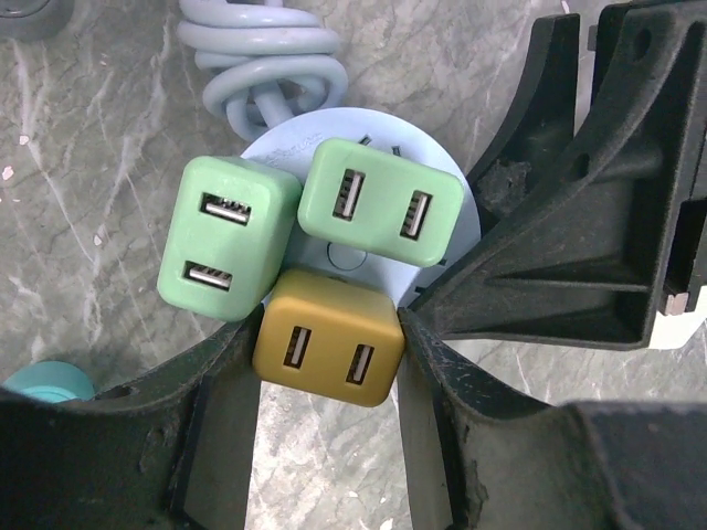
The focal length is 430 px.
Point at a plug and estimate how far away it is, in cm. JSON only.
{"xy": [234, 214], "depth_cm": 10.8}
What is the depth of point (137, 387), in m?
0.080
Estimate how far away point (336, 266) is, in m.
0.147
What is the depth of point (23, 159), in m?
0.156
